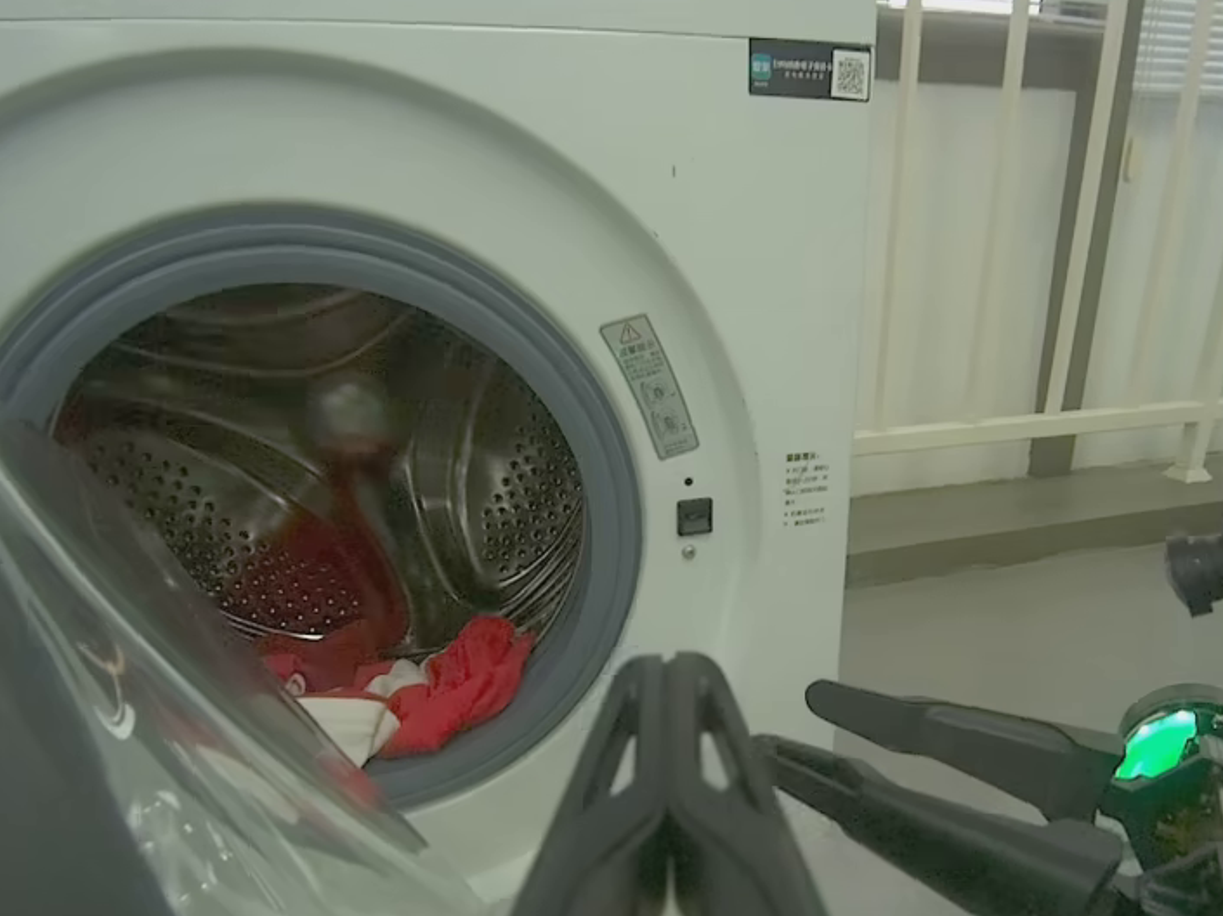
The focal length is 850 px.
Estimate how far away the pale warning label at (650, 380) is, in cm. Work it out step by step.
Actual size ≈ 7.7 cm
Opposite edges: (623, 320), (684, 452)
Size in the image = √((684 - 623)² + (452 - 320)²) = 145 px
Depth = focal length · actual size / size in the image = 850 · 7.7 / 145 = 45.1 cm
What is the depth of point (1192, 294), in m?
1.304
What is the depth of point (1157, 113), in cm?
117.3
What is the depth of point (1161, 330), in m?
1.324
